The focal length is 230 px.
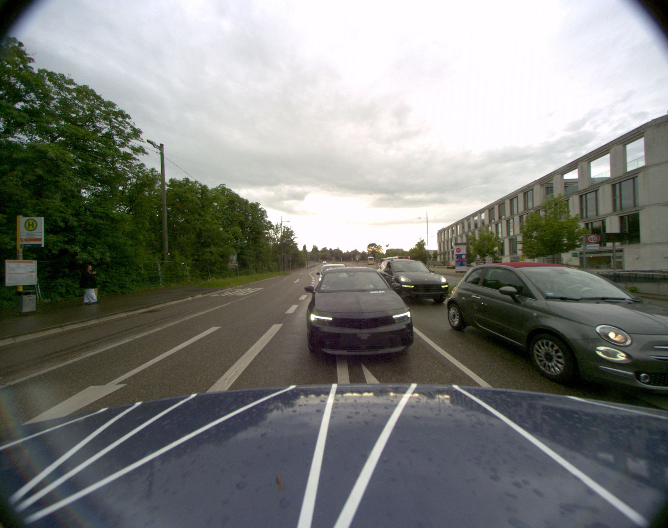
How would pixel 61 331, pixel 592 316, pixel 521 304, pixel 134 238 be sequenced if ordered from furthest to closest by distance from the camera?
pixel 134 238
pixel 61 331
pixel 521 304
pixel 592 316

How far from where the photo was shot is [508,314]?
3627 mm

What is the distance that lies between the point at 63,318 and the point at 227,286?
9.98 metres

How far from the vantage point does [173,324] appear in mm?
7363

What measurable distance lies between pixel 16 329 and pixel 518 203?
6022 cm

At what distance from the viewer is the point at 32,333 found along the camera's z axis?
6.31 metres

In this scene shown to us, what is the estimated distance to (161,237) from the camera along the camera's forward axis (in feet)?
73.6

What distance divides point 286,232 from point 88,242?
47.0 m

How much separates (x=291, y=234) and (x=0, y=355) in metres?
54.0

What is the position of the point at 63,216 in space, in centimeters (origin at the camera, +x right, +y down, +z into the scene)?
(-1145, -212, 989)

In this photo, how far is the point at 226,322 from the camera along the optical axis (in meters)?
7.38

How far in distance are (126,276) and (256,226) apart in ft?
75.8

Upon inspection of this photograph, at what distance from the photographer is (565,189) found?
37.4 metres

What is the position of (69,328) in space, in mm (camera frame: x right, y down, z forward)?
(-7737, 1804, 6825)

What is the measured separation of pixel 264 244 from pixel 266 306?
3186 cm

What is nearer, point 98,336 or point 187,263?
point 98,336

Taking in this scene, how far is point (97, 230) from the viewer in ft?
40.4

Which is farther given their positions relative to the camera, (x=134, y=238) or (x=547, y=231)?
(x=547, y=231)

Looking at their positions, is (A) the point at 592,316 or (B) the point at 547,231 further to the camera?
(B) the point at 547,231

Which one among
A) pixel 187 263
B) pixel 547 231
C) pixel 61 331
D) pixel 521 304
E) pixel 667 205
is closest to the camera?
pixel 521 304

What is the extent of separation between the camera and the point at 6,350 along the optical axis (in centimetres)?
550

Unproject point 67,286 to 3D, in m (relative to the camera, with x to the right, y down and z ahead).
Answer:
(-13.07, 0.95, 11.44)

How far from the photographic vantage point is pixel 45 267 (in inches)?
430
